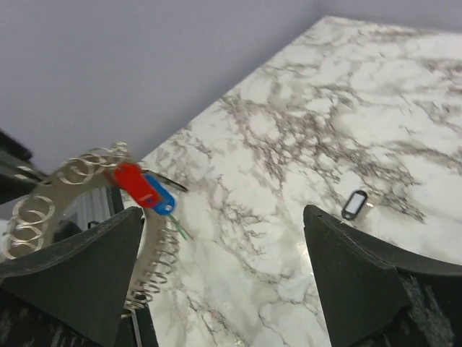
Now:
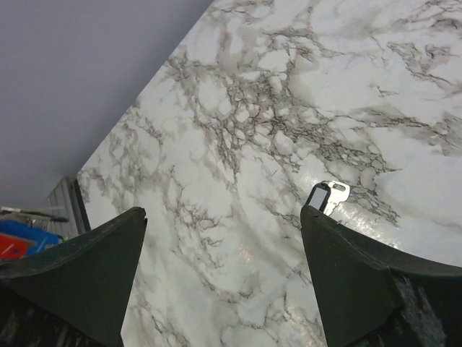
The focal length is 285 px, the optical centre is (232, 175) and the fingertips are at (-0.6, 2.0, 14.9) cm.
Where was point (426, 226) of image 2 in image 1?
[448, 224]
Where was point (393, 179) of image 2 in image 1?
[419, 190]
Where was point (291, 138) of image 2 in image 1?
[332, 159]
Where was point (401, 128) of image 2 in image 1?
[425, 156]
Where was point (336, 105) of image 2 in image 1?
[371, 138]
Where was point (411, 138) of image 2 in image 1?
[433, 163]
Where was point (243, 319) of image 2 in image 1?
[283, 296]
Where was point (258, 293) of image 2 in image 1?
[299, 274]
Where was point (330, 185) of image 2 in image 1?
[367, 193]
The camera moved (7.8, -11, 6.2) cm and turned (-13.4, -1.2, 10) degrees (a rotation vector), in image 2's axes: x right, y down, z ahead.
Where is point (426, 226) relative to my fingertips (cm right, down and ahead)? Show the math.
Match in image 1: (448, 224)
Lens distortion: small
With the camera's turn undone = (448, 224) rotated by (13.4, 1.2, -10) degrees = (458, 118)
Parallax in y = 118 - 226 = -108 px
Pixels from centre = 118 - 175 = -57 px
Depth = (focal length * move down - pixels from centre * move ahead) / parallax = (285 * (-11) - (-57) * 6.2) / (-108) = (-3135 - (-353.4)) / (-108) = -2781.6 / (-108) = 25.8 cm
Right of the camera ≈ 17.9 cm
Down from the camera ≈ 4.7 cm
Offset = (right, down, depth) - fingertips = (17.9, 4.7, 25.8) - (-0.6, 2.0, 14.9) = (18.5, 2.7, 10.9) cm
Between the fingers? no
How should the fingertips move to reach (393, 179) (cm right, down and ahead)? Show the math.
Match in image 1: (419, 190)
Lens distortion: small
With the camera's turn undone = (419, 190) rotated by (13.4, 1.2, -10) degrees = (427, 88)
Parallax in y = 88 - 179 = -91 px
Pixels from centre = 88 - 175 = -87 px
Depth = (focal length * move down - pixels from centre * move ahead) / parallax = (285 * (-11) - (-87) * 6.2) / (-91) = (-3135 - (-539.4)) / (-91) = -2595.6 / (-91) = 28.5 cm
Right of the camera ≈ 16.2 cm
Down from the camera ≈ 0.5 cm
Offset = (right, down, depth) - fingertips = (16.2, 0.5, 28.5) - (-0.6, 2.0, 14.9) = (16.8, -1.5, 13.6) cm
Between the fingers? no
